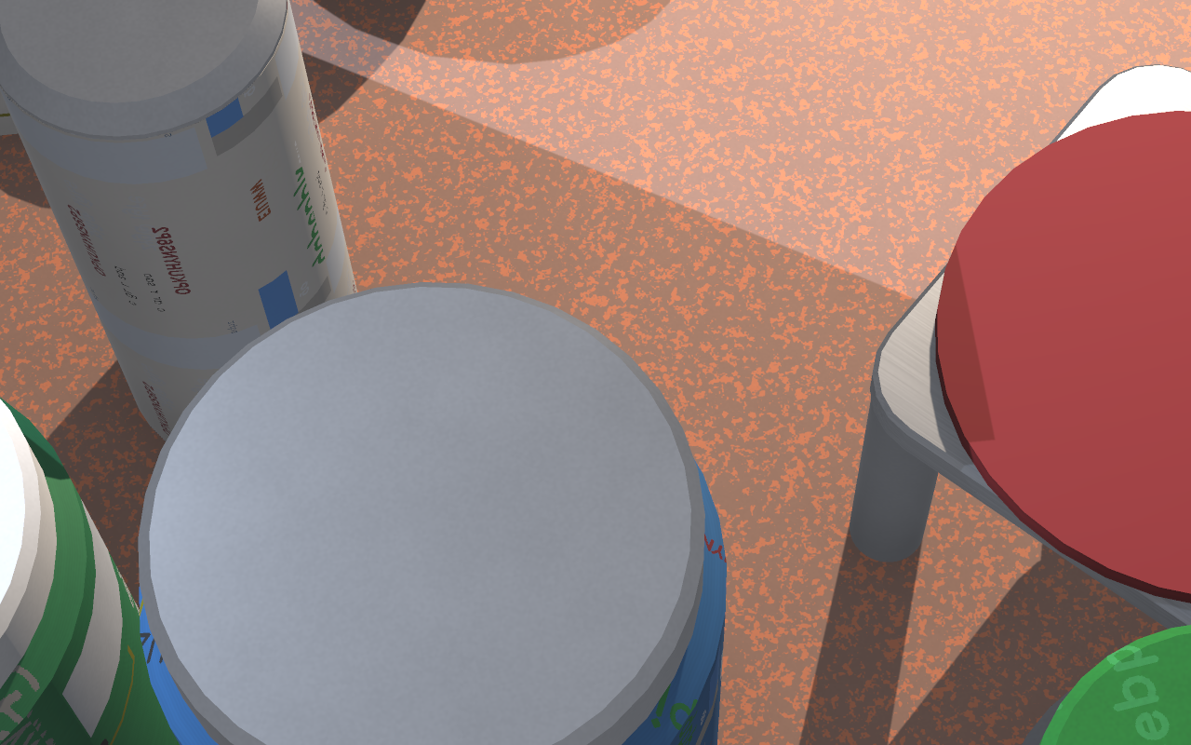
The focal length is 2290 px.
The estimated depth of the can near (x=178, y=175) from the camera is 39.7 cm.
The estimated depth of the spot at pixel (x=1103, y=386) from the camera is 42.3 cm.
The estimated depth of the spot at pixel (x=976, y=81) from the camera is 54.3 cm.
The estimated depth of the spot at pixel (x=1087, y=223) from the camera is 44.0 cm.
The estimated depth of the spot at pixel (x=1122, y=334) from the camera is 42.8 cm.
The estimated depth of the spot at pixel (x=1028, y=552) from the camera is 48.5 cm.
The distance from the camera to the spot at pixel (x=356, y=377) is 33.5 cm.
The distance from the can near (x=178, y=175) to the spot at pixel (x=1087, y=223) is 17.3 cm.
